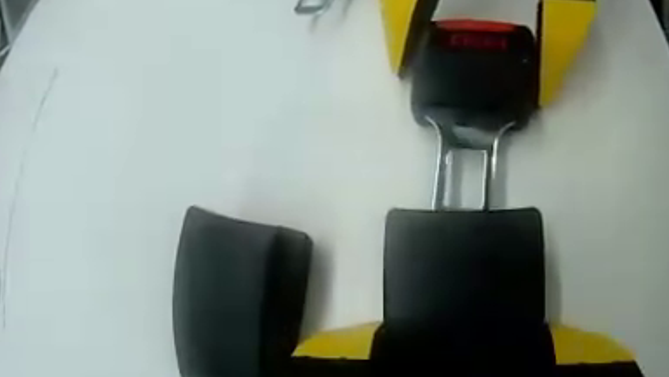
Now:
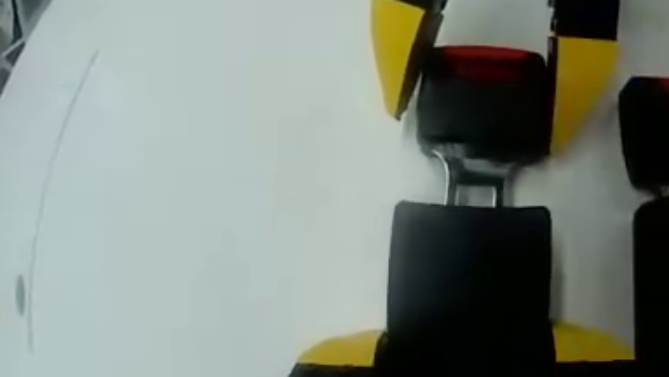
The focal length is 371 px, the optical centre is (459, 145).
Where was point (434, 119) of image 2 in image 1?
moved
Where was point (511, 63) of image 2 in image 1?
moved
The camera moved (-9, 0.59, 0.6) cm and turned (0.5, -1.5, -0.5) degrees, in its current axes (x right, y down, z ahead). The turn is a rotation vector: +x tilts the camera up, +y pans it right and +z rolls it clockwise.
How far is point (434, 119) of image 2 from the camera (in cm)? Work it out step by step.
Same point in image 1: it moved, so can't triangulate
Estimated depth ≈ 13.9 cm
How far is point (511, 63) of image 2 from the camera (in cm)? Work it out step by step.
Same point in image 1: it moved, so can't triangulate
Estimated depth ≈ 14.1 cm
